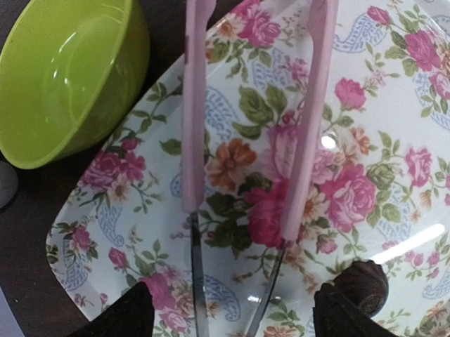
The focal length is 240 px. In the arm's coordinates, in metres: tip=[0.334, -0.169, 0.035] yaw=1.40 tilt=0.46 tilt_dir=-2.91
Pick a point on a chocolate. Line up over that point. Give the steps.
Chocolate: at (363, 283)
Where the gripper would land: (240, 280)
Gap right in the picture ≈ 0.058 m
Gap up in the picture ≈ 0.004 m
Picture right, in the arm's axes = (cos(yaw), sin(yaw)) = (cos(1.40), sin(1.40)) = (0.170, 0.985)
Picture up, in the arm's axes = (-sin(yaw), cos(yaw)) = (-0.985, 0.170)
Move = gap right × picture right + gap up × picture up = 0.058 × (0.170, 0.985) + 0.004 × (-0.985, 0.170) = (0.006, 0.058) m
Goal = tip + move = (0.334, -0.169) + (0.006, 0.058) = (0.340, -0.111) m
Distance to move = √(0.006² + 0.058²) = 0.058 m
Lined up before moving (within 0.02 m)? 0.058 ≥ 0.02, so no
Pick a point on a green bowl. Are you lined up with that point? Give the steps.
Green bowl: at (74, 57)
Where the gripper would land: (240, 280)
Gap right in the picture ≈ -0.110 m
Gap up in the picture ≈ 0.131 m
Picture right, in the arm's axes = (cos(yaw), sin(yaw)) = (cos(1.40), sin(1.40)) = (0.170, 0.985)
Picture up, in the arm's axes = (-sin(yaw), cos(yaw)) = (-0.985, 0.170)
Move = gap right × picture right + gap up × picture up = -0.110 × (0.170, 0.985) + 0.131 × (-0.985, 0.170) = (-0.148, -0.086) m
Goal = tip + move = (0.334, -0.169) + (-0.148, -0.086) = (0.186, -0.255) m
Distance to move = √((-0.148)² + (-0.086)²) = 0.171 m
Lined up (within 0.02 m)? 0.171 ≥ 0.02, so no
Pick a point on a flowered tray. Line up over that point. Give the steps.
Flowered tray: at (378, 203)
Where the gripper would land: (240, 280)
Gap right in the picture ≈ 0.066 m
Gap up in the picture ≈ 0.040 m
Picture right, in the arm's axes = (cos(yaw), sin(yaw)) = (cos(1.40), sin(1.40)) = (0.170, 0.985)
Picture up, in the arm's axes = (-sin(yaw), cos(yaw)) = (-0.985, 0.170)
Move = gap right × picture right + gap up × picture up = 0.066 × (0.170, 0.985) + 0.040 × (-0.985, 0.170) = (-0.028, 0.072) m
Goal = tip + move = (0.334, -0.169) + (-0.028, 0.072) = (0.306, -0.097) m
Distance to move = √((-0.028)² + 0.072²) = 0.077 m
Lined up before moving (within 0.02 m)? 0.077 ≥ 0.02, so no
